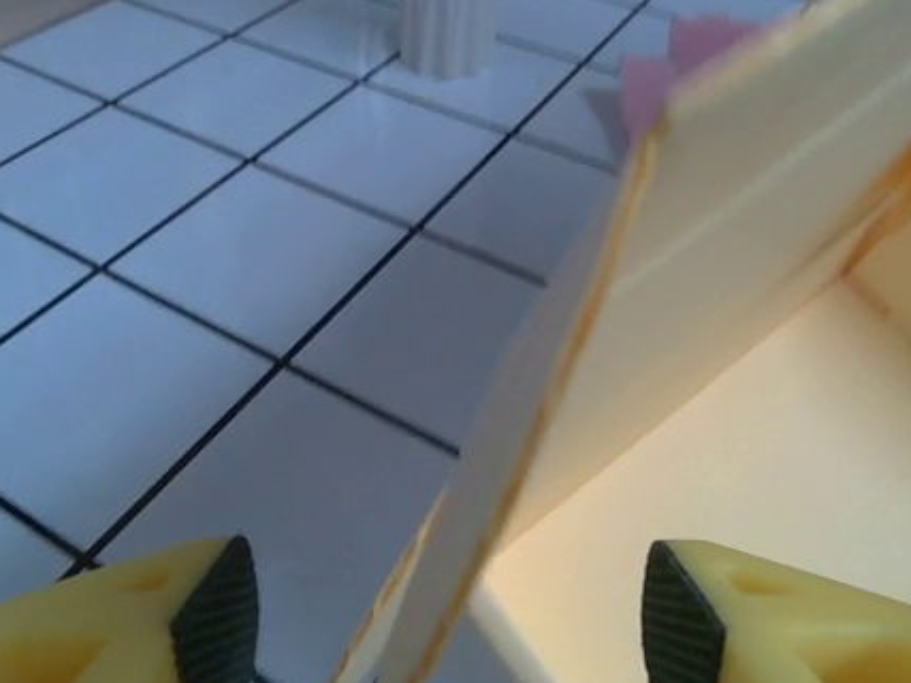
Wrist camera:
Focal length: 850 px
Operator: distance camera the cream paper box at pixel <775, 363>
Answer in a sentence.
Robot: I'd estimate 222 millimeters.
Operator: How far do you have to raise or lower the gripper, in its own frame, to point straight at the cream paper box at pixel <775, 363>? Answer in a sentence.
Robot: You'd move 48 millimeters down.
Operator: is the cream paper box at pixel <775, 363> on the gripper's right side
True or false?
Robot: true
